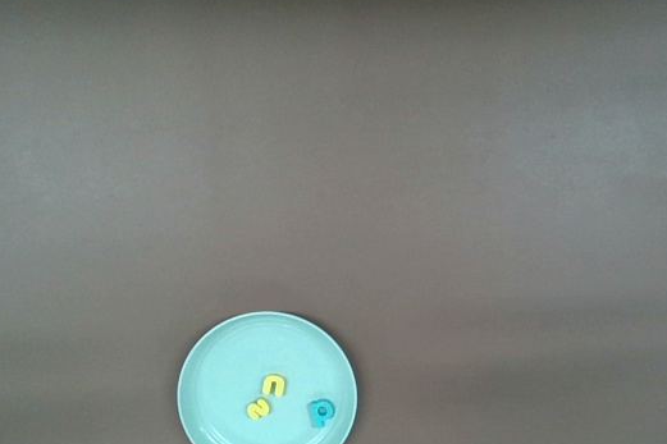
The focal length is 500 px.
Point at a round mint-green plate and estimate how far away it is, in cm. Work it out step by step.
Location: (259, 435)
Endpoints: (178, 396), (356, 396)
Size in the image = 356 - 178 = 178 px
Physical size ≈ 19.6 cm
Distance = focal length · physical size / size in the image = 500 · 19.6 / 178 = 55.1 cm
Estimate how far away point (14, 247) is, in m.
0.54
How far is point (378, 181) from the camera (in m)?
0.54
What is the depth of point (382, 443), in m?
0.58
